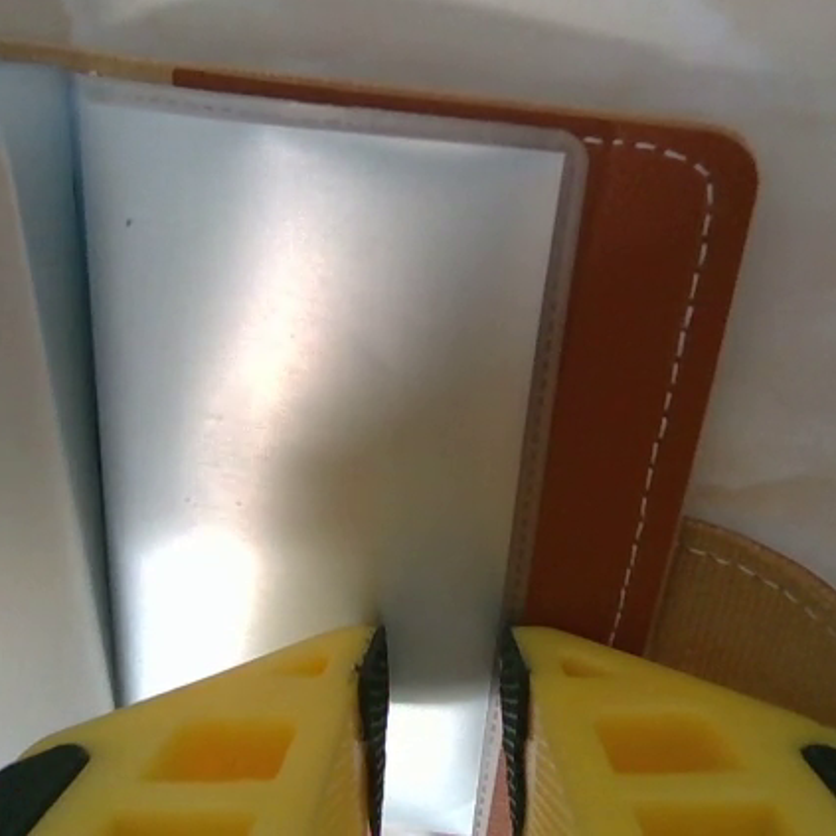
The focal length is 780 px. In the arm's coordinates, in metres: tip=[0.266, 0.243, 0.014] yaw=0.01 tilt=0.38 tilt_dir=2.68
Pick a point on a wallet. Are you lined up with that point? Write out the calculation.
Wallet: at (210, 366)
Going straight down, the gripper lands at: (455, 647)
Offset right in the picture ≈ -0.030 m
Offset up in the picture ≈ 0.035 m
Picture right, in the arm's axes = (cos(yaw), sin(yaw)) = (cos(0.01), sin(0.01)) = (1.000, 0.010)
Picture up, in the arm's axes = (-sin(yaw), cos(yaw)) = (-0.010, 1.000)
Move = offset right × picture right + offset up × picture up = -0.030 × (1.000, 0.010) + 0.035 × (-0.010, 1.000) = (-0.030, 0.035) m
Goal = tip + move = (0.266, 0.243) + (-0.030, 0.035) = (0.236, 0.278) m
Length of the move = √((-0.030)² + 0.035²) = 0.046 m
Lined up (within 0.02 m)? 0.046 ≥ 0.02, so no
